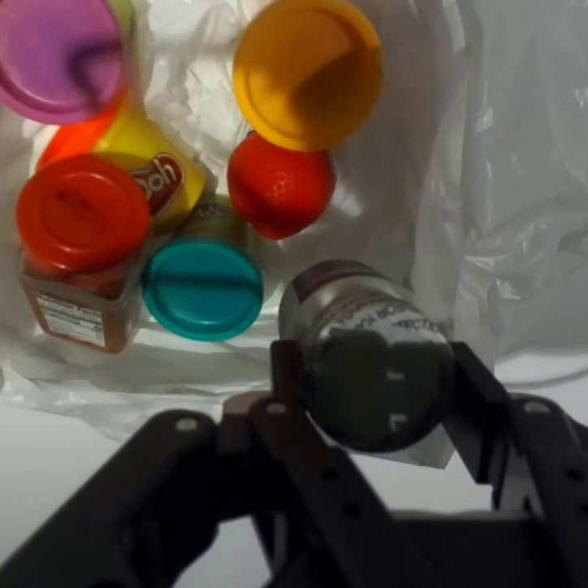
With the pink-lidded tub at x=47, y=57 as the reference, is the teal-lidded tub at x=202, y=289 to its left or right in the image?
right
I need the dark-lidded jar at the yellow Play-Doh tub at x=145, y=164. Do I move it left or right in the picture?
left
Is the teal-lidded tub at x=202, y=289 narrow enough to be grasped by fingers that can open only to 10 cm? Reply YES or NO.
YES
